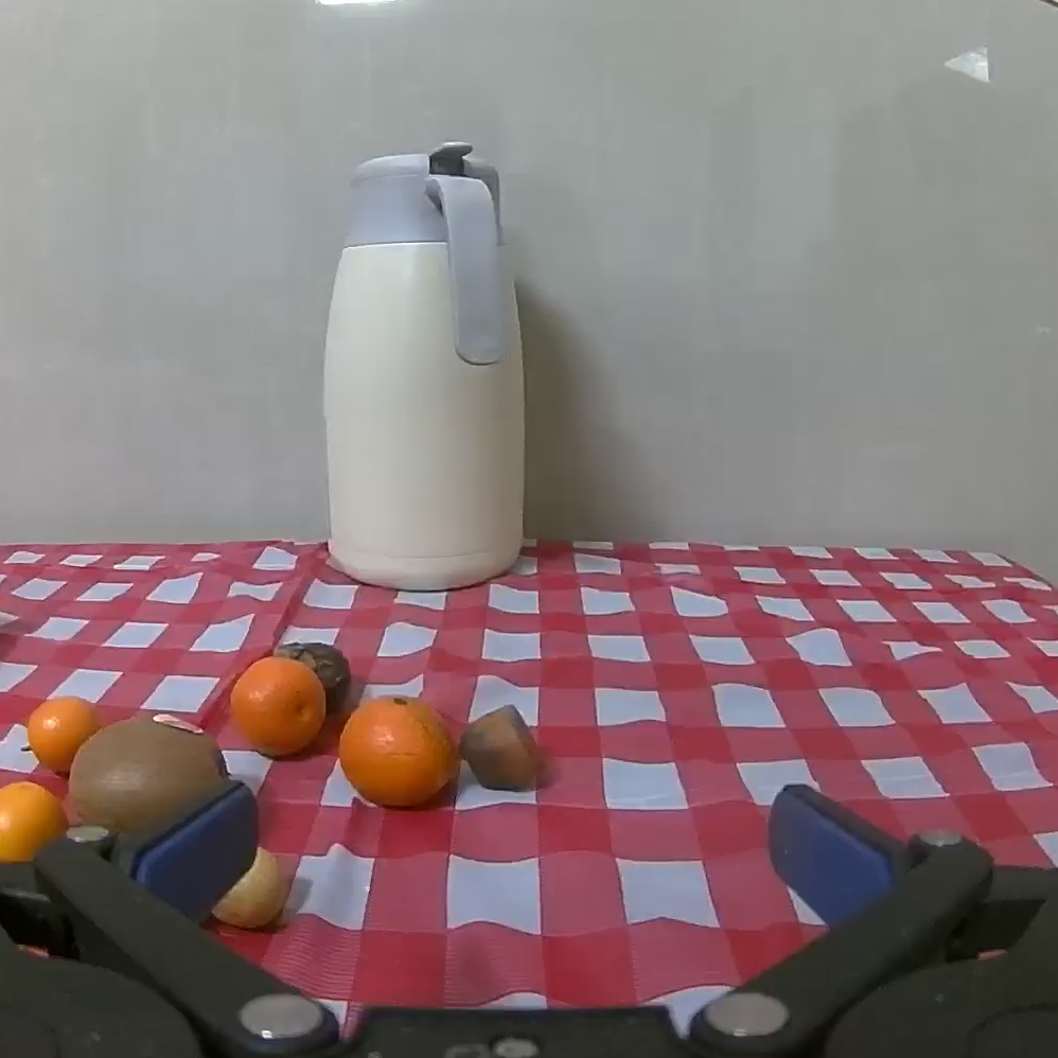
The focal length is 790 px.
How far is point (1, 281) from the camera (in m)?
0.530
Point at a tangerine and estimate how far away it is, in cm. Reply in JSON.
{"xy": [392, 747], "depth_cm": 27.1}
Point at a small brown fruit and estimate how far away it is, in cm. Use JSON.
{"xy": [498, 743], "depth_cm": 28.4}
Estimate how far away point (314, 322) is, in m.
0.552
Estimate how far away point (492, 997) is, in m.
0.198
